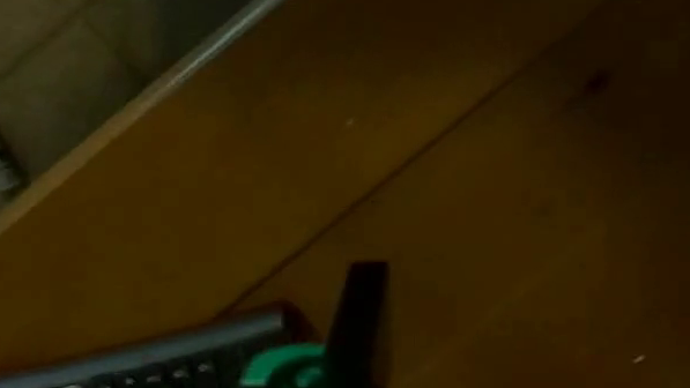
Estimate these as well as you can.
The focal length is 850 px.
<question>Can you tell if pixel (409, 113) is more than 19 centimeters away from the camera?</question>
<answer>yes</answer>
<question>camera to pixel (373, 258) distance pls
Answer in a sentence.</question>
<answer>In camera coordinates, pixel (373, 258) has a depth of 36.1 centimeters.</answer>
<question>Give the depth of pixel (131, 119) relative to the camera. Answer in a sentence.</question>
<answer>From the viewpoint of this photo, pixel (131, 119) is 34.9 centimeters away.</answer>
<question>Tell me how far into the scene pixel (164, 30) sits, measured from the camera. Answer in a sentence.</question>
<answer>Pixel (164, 30) has a depth from the camera of 122.0 centimeters.</answer>
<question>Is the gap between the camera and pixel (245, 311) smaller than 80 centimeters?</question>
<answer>yes</answer>
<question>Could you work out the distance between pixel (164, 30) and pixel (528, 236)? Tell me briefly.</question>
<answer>Straight-line distance, pixel (164, 30) to pixel (528, 236): 95.4 centimeters.</answer>
